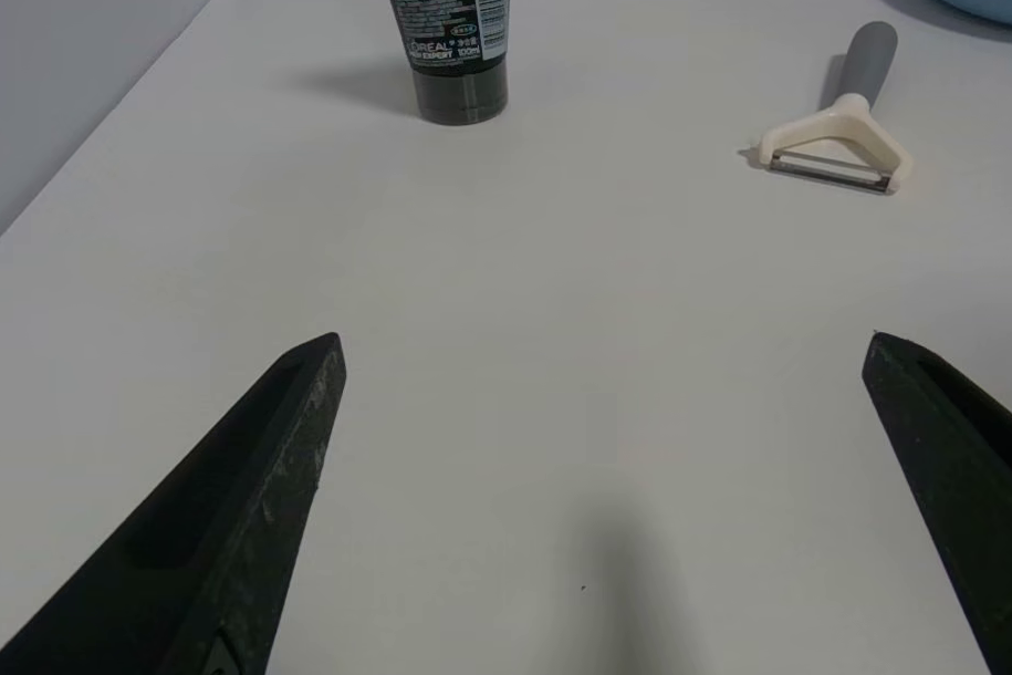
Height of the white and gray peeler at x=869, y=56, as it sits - 0.020 metres
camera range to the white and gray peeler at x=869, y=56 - 0.347 metres
